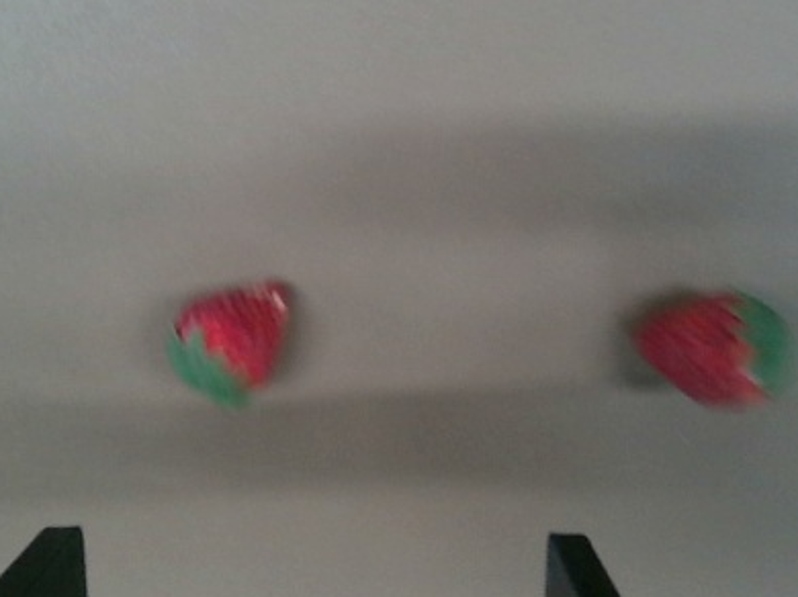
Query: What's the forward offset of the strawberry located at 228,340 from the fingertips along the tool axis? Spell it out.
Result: fifty-five millimetres
